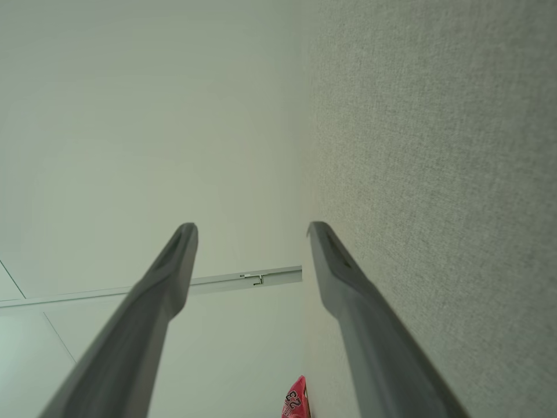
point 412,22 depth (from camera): 5.1 in
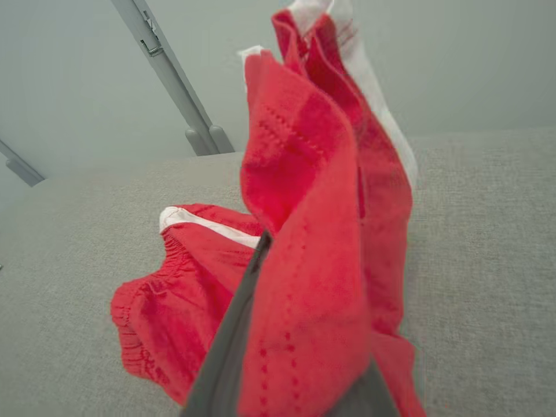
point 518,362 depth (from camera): 5.1 in
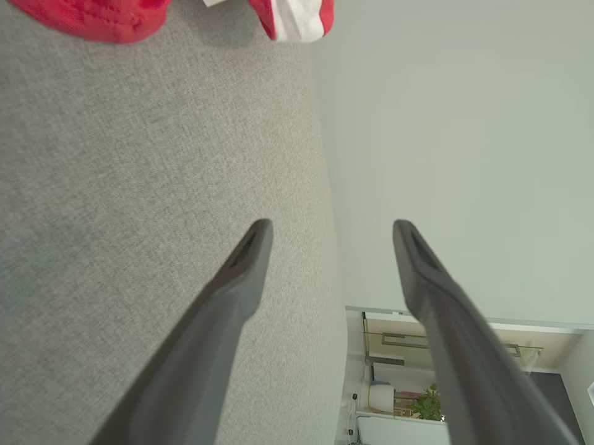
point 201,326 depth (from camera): 2.7 in
